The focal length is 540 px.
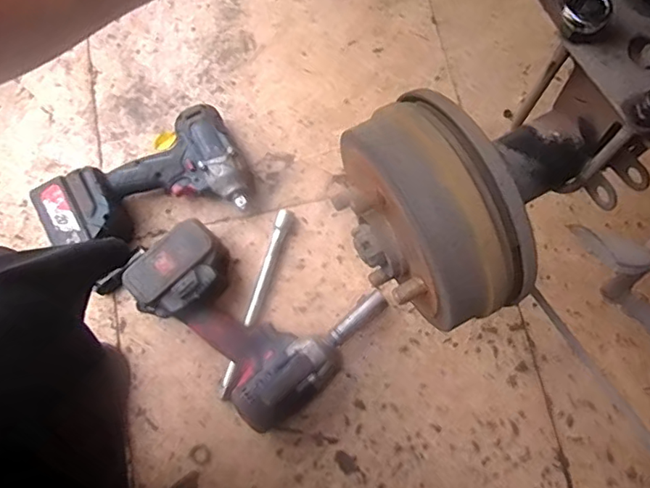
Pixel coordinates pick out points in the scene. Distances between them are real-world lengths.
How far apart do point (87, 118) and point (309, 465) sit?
1.811 ft

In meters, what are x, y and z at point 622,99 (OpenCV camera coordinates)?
(0.177, -0.086, 0.308)

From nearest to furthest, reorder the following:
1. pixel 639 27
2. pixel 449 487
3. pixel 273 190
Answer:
pixel 639 27 < pixel 449 487 < pixel 273 190

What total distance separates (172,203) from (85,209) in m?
0.11

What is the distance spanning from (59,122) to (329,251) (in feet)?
1.38

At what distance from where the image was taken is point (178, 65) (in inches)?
30.62

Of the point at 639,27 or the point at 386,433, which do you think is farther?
the point at 386,433

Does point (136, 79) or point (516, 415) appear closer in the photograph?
point (516, 415)

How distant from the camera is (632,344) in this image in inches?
24.77

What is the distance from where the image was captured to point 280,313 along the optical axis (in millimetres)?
674

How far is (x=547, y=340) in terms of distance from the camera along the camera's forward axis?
64.3 cm

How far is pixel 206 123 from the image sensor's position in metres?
0.69

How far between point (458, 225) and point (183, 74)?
57.9 centimetres

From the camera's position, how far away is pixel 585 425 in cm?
61.5

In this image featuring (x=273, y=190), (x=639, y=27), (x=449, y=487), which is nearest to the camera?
(x=639, y=27)

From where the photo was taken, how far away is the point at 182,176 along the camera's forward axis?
2.254ft

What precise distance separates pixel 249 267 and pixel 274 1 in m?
0.40

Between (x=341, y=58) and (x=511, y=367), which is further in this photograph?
(x=341, y=58)

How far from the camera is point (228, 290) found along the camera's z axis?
2.257 ft

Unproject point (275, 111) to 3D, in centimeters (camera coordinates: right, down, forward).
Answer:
(-6.8, -18.4, 74.8)

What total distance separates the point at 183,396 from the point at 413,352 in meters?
0.28

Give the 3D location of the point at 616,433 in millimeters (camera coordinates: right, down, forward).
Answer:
(342, 223, 607)

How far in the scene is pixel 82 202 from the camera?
0.66 m
